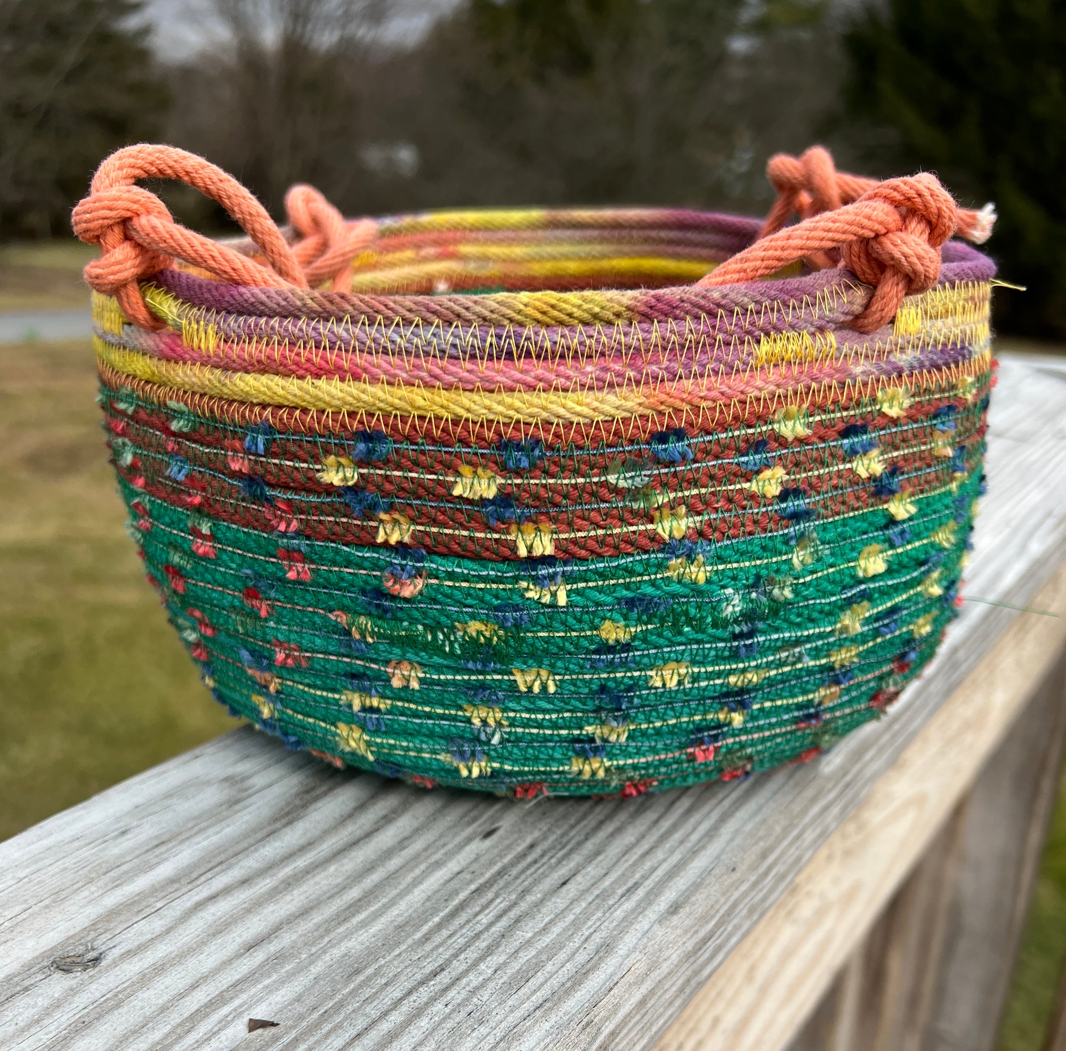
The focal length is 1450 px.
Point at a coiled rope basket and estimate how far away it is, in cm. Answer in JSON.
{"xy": [547, 466], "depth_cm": 27.3}
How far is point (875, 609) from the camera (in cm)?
31.3
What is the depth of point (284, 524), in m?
0.29
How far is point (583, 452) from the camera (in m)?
0.27
